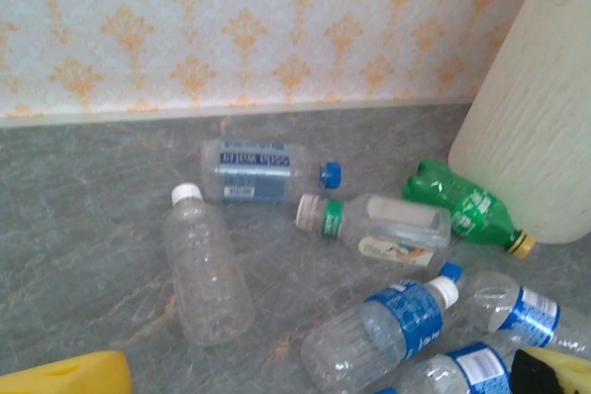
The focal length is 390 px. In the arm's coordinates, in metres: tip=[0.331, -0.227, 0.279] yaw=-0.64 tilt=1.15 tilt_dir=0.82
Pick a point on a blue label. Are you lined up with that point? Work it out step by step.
Blue label: at (482, 367)
Where the gripper would land if lowered straight down: below the image
Error right in the image: about 0.185 m
Error up in the image: about 0.079 m
Image right, in the arm's axes = (cos(yaw), sin(yaw)) = (cos(-0.64), sin(-0.64)) = (0.802, -0.597)
Image up, in the arm's axes = (-sin(yaw), cos(yaw)) = (0.597, 0.802)
Move = error right * image right + error up * image up = 0.185 * (0.802, -0.597) + 0.079 * (0.597, 0.802) = (0.196, -0.047) m
Target = tip + move = (0.331, -0.227) + (0.196, -0.047) = (0.527, -0.274) m
Length of the move = sqrt(0.196^2 + (-0.047)^2) = 0.202 m
Lined up (within 0.02 m)? 0.202 >= 0.02, so no
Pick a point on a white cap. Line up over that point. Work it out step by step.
White cap: at (185, 190)
Where the gripper would land if lowered straight down: below the image
Error right in the image: about -0.090 m
Error up in the image: about 0.248 m
Image right, in the arm's axes = (cos(yaw), sin(yaw)) = (cos(-0.64), sin(-0.64)) = (0.802, -0.597)
Image up, in the arm's axes = (-sin(yaw), cos(yaw)) = (0.597, 0.802)
Move = error right * image right + error up * image up = -0.090 * (0.802, -0.597) + 0.248 * (0.597, 0.802) = (0.076, 0.253) m
Target = tip + move = (0.331, -0.227) + (0.076, 0.253) = (0.407, 0.026) m
Length of the move = sqrt(0.076^2 + 0.253^2) = 0.264 m
Lined up already (within 0.02 m)? 0.264 >= 0.02, so no
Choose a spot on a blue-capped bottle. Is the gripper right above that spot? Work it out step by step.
Blue-capped bottle: at (239, 170)
Where the gripper would land if lowered straight down: below the image
Error right in the image: about -0.039 m
Error up in the image: about 0.277 m
Image right, in the arm's axes = (cos(yaw), sin(yaw)) = (cos(-0.64), sin(-0.64)) = (0.802, -0.597)
Image up, in the arm's axes = (-sin(yaw), cos(yaw)) = (0.597, 0.802)
Move = error right * image right + error up * image up = -0.039 * (0.802, -0.597) + 0.277 * (0.597, 0.802) = (0.134, 0.245) m
Target = tip + move = (0.331, -0.227) + (0.134, 0.245) = (0.465, 0.018) m
Length of the move = sqrt(0.134^2 + 0.245^2) = 0.279 m
Lined up (within 0.02 m)? 0.279 >= 0.02, so no
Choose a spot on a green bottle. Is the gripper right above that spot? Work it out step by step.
Green bottle: at (480, 220)
Where the gripper would land if lowered straight down: below the image
Error right in the image: about 0.236 m
Error up in the image: about 0.252 m
Image right, in the arm's axes = (cos(yaw), sin(yaw)) = (cos(-0.64), sin(-0.64)) = (0.802, -0.597)
Image up, in the arm's axes = (-sin(yaw), cos(yaw)) = (0.597, 0.802)
Move = error right * image right + error up * image up = 0.236 * (0.802, -0.597) + 0.252 * (0.597, 0.802) = (0.340, 0.061) m
Target = tip + move = (0.331, -0.227) + (0.340, 0.061) = (0.671, -0.166) m
Length of the move = sqrt(0.340^2 + 0.061^2) = 0.345 m
Lined up (within 0.02 m)? 0.345 >= 0.02, so no
